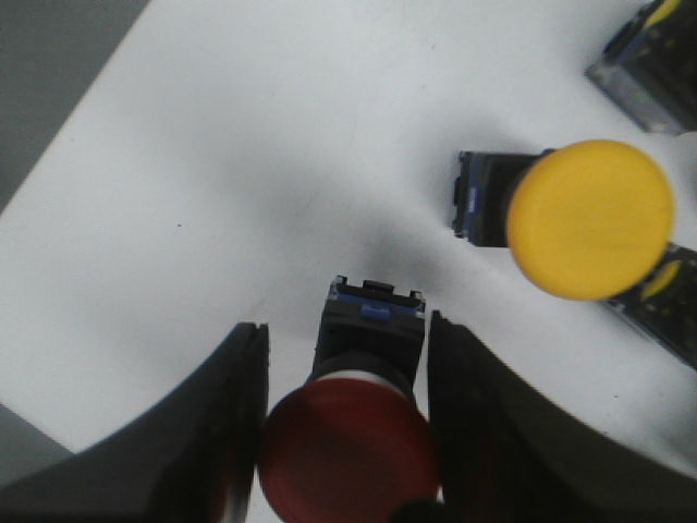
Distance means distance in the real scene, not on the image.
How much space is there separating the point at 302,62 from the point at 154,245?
0.086 meters

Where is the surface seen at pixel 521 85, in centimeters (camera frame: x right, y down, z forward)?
(6.1, -5.4, 19.2)

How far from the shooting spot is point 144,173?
19.5 centimetres

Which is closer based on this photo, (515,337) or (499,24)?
(499,24)

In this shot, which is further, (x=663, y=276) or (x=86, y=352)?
(x=86, y=352)

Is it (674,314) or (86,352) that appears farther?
(86,352)

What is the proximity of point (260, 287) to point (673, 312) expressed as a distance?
0.461 feet

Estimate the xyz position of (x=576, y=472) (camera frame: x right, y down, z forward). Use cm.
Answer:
(2.8, 2.9, 6.6)

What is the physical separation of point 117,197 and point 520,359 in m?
0.165

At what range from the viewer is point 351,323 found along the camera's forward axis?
0.490ft

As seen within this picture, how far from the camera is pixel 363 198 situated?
7.81 inches

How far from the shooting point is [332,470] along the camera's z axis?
0.345 ft

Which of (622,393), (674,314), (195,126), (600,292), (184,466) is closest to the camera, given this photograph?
(184,466)

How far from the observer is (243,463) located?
0.336ft

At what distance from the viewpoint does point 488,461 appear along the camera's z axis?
0.291 feet

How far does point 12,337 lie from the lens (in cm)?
20.5

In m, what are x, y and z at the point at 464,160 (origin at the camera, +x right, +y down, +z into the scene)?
(0.040, -0.026, 0.184)

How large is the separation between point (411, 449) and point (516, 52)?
0.144 meters

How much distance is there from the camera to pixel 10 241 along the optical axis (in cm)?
19.8

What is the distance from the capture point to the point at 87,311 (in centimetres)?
20.4

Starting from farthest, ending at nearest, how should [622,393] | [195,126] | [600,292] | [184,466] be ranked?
1. [622,393]
2. [195,126]
3. [600,292]
4. [184,466]

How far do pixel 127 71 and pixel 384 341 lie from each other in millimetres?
130

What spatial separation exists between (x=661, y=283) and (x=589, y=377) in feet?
0.192
